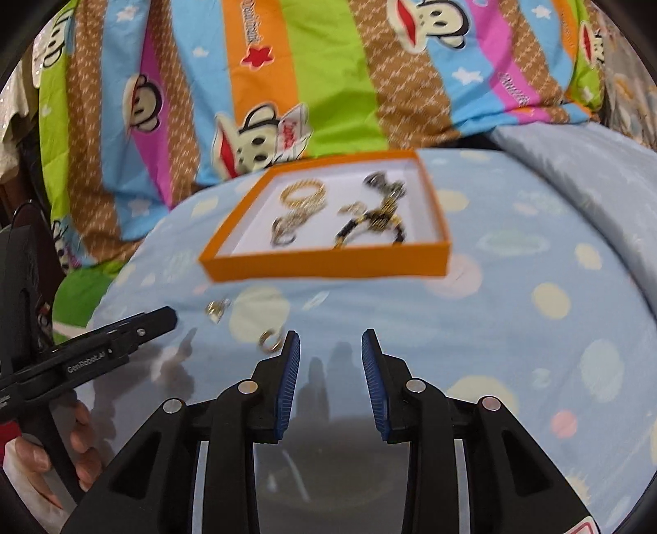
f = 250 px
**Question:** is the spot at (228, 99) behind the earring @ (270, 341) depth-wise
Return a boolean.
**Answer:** True

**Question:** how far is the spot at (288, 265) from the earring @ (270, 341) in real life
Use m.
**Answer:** About 0.059 m.

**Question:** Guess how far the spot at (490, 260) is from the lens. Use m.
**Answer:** About 0.175 m.

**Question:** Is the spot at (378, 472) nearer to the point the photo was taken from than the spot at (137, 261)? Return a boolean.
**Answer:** True

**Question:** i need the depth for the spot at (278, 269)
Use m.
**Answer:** About 0.197 m.

